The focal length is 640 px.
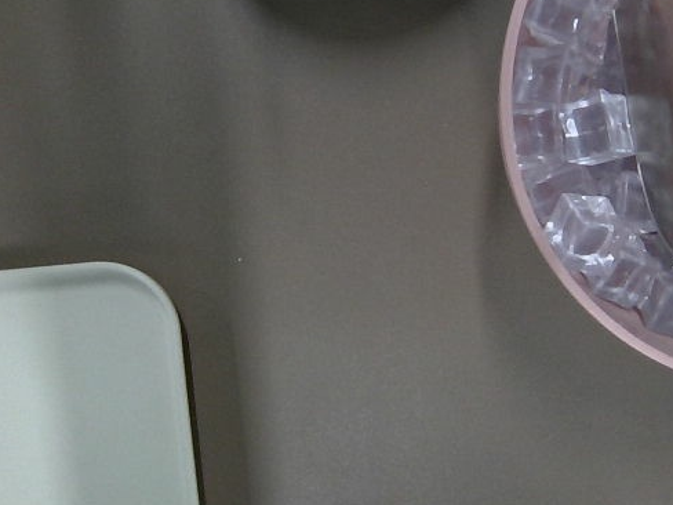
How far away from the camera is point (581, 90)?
0.24 metres

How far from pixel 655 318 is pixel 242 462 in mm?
202

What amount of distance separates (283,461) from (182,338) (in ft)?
0.26

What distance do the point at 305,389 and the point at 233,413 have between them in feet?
0.12

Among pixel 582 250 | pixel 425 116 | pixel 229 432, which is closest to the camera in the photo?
pixel 582 250

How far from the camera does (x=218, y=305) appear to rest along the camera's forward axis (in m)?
0.31

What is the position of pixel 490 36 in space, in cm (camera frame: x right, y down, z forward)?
(7.2, -10.1, 29.2)

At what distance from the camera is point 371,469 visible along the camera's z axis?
1.040ft

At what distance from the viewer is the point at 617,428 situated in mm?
311

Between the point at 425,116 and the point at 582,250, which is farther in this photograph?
the point at 425,116

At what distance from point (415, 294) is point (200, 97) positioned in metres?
0.14

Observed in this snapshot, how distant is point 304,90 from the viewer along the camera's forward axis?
298mm

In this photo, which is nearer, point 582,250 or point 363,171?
point 582,250

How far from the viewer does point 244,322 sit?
0.31m

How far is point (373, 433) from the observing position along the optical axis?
1.033 ft

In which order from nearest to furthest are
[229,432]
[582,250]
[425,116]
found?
[582,250] → [425,116] → [229,432]

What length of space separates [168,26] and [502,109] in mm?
171

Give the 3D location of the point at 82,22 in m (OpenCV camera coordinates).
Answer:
(-0.117, -0.106, 0.298)

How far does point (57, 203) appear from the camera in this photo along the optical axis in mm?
308

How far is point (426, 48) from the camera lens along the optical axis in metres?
0.29

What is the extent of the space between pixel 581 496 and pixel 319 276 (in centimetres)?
17.0

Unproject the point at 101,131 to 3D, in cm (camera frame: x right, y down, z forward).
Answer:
(-11.0, -5.7, 30.4)
